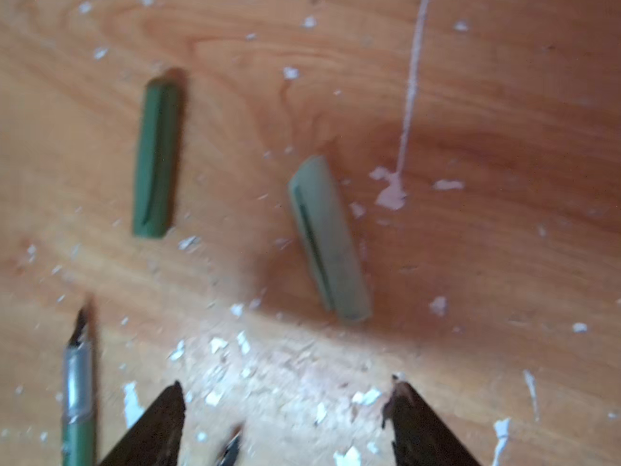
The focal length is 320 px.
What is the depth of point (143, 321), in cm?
13.9
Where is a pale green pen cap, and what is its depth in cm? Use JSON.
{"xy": [319, 210], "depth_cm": 11.5}
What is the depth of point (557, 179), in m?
0.116
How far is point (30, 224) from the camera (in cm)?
14.2
